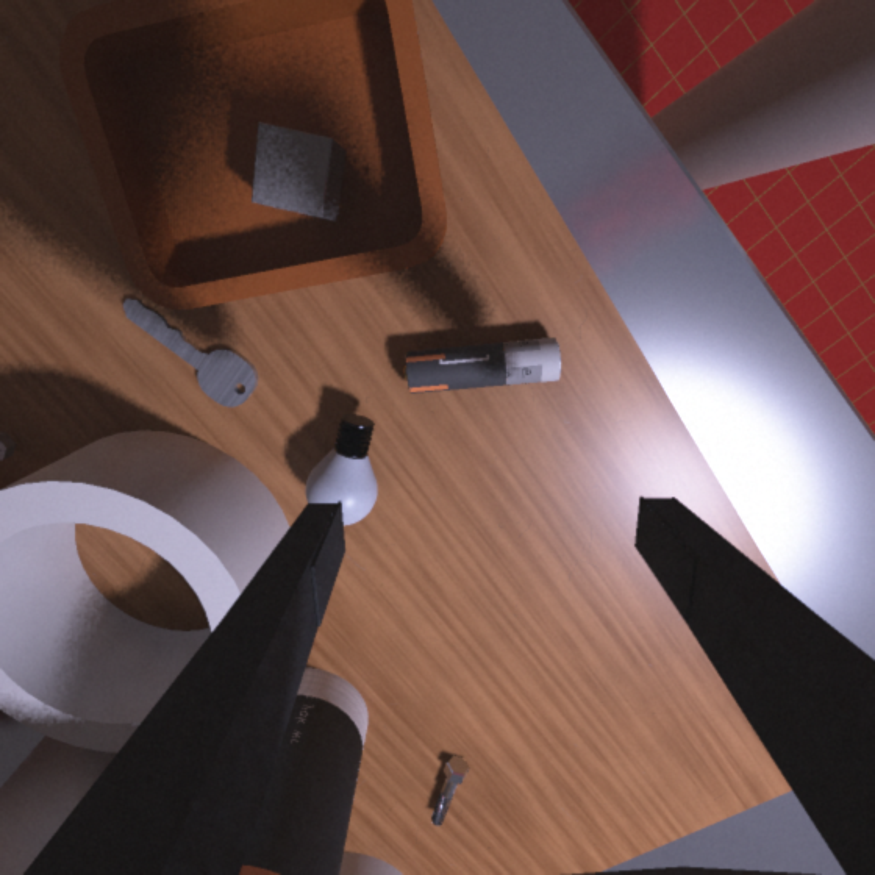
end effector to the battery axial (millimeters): 58
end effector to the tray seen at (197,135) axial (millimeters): 71
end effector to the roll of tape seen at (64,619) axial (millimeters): 57
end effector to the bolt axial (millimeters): 66
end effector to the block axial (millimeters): 49
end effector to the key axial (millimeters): 71
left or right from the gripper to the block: left
